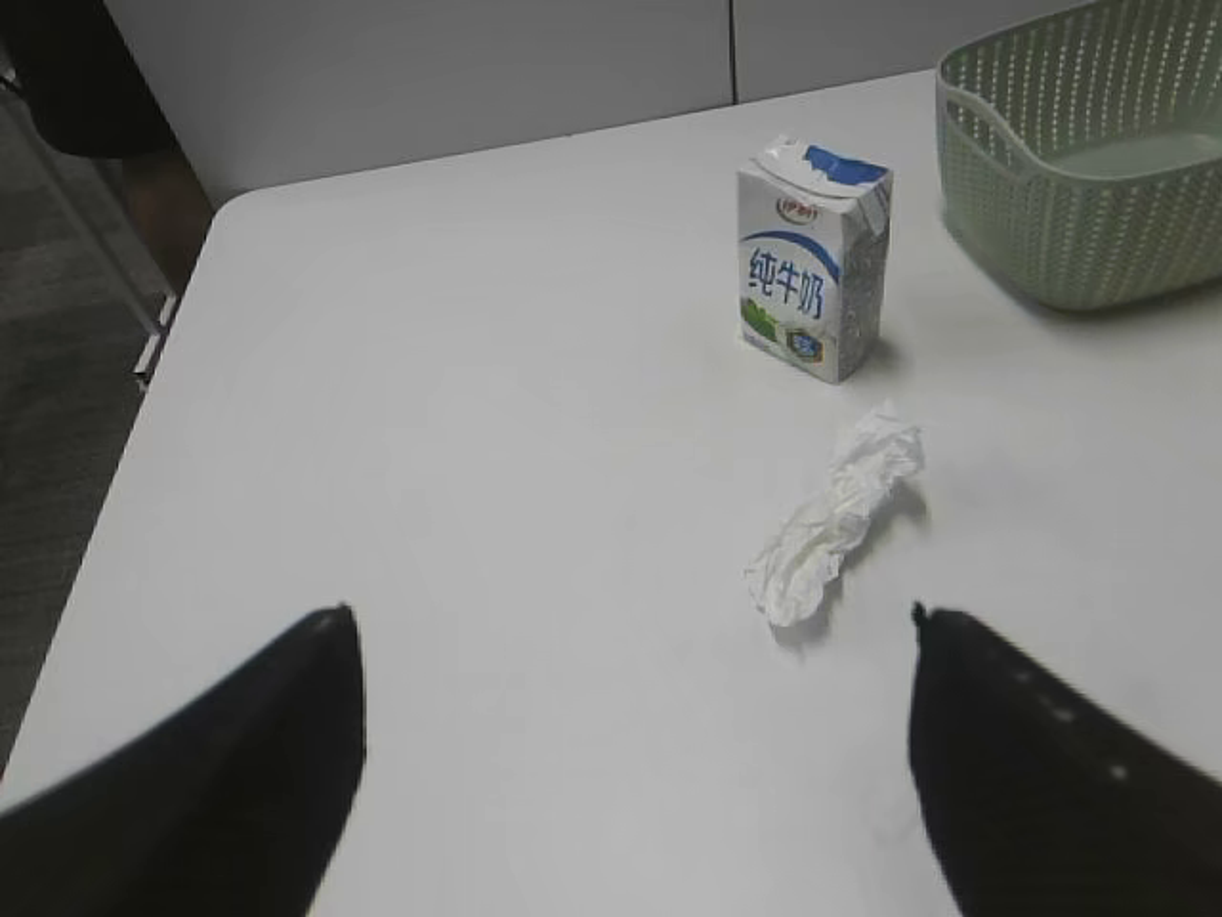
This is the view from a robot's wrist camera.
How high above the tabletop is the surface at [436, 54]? 7.2 cm
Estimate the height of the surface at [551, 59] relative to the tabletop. 5.3 cm
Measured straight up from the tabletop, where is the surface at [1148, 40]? 5.2 cm
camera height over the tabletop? 33.7 cm
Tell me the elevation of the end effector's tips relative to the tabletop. 22.8 cm
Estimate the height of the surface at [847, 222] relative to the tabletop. 9.4 cm
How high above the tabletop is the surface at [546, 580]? 0.0 cm
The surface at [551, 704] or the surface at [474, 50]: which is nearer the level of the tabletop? the surface at [551, 704]
